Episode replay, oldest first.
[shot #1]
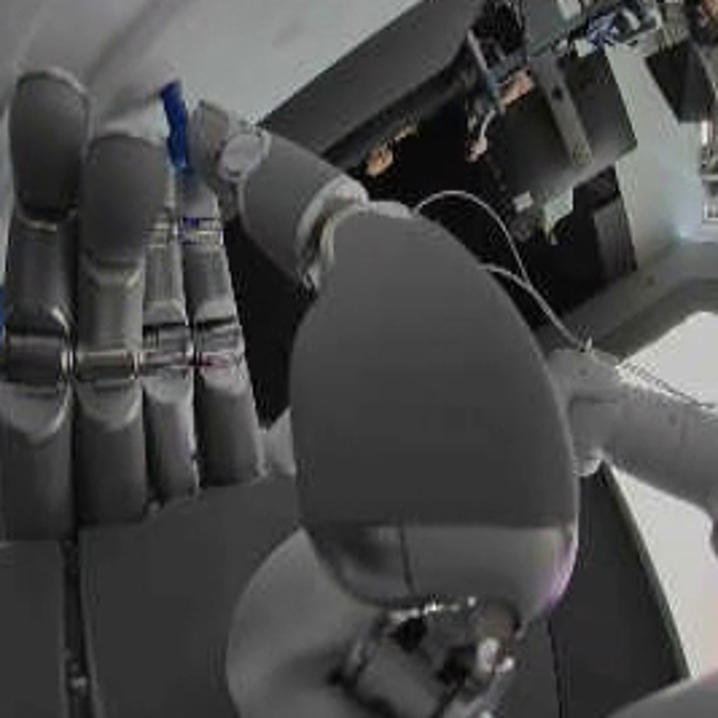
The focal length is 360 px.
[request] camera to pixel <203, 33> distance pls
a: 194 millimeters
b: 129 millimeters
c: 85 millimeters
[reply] c
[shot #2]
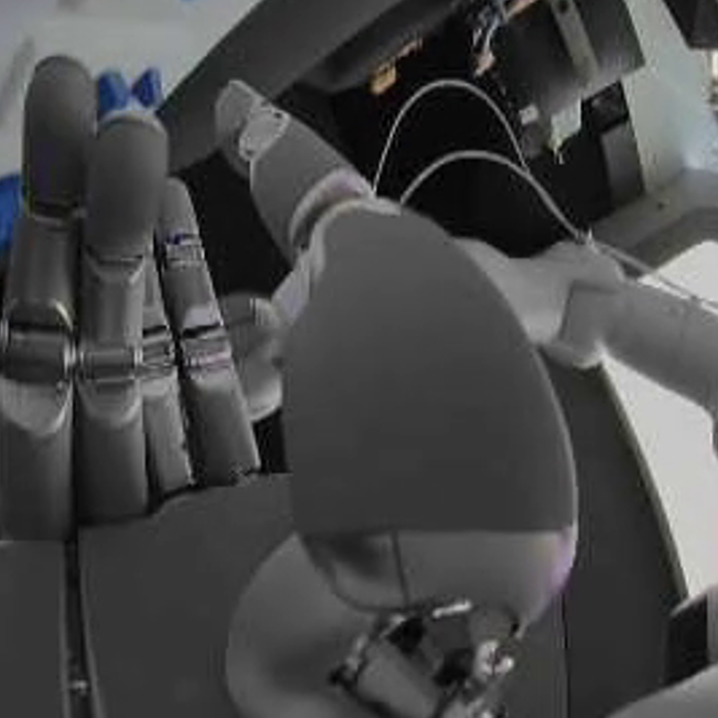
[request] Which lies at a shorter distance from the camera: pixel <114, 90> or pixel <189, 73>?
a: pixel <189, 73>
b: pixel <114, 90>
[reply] b
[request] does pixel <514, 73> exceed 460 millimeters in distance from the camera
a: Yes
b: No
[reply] a
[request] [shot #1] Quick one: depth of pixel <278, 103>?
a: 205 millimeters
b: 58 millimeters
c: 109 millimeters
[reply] a
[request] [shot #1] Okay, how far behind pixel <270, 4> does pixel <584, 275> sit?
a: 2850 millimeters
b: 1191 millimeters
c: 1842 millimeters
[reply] a
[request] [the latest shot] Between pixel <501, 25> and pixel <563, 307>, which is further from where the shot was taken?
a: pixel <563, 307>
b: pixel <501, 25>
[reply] b
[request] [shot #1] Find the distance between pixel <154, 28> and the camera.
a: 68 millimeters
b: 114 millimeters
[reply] a
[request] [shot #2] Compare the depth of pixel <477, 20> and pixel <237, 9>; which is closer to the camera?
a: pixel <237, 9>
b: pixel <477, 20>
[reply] a
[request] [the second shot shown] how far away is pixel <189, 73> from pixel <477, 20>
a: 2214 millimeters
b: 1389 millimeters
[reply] b
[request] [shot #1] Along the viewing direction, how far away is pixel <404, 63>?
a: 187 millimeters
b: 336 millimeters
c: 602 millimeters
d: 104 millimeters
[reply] b
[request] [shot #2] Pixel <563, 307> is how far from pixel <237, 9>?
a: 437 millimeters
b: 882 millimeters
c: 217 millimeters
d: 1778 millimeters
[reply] a
